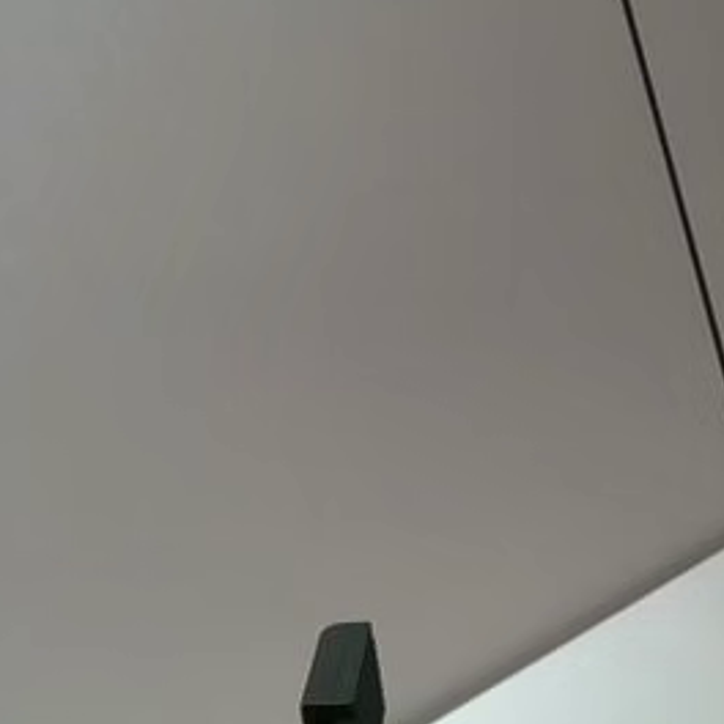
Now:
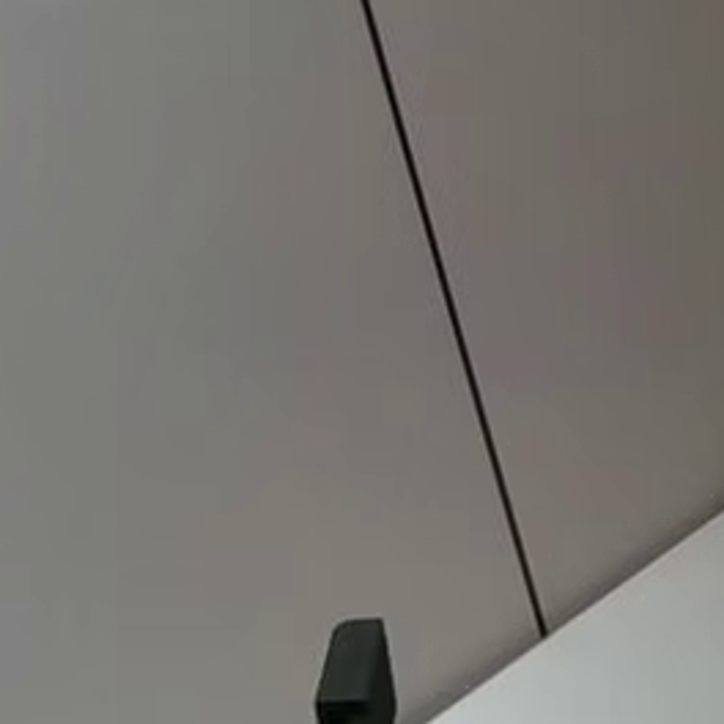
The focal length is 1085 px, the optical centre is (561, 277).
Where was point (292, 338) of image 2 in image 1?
[536, 236]
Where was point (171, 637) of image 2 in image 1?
[435, 495]
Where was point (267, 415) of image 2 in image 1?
[515, 305]
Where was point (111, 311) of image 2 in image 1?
[383, 209]
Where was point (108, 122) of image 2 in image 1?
[379, 42]
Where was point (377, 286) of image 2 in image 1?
[612, 190]
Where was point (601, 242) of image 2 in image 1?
out of view
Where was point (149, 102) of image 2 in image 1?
[413, 24]
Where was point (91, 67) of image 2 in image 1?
out of view
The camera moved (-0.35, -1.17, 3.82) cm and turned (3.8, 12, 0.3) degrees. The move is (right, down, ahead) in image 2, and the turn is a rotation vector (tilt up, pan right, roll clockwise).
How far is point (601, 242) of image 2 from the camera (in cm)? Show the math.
Same point in image 1: out of view, so can't triangulate
Estimated depth ≈ 57.0 cm
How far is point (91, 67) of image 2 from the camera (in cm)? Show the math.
Same point in image 1: out of view, so can't triangulate
Estimated depth ≈ 40.5 cm
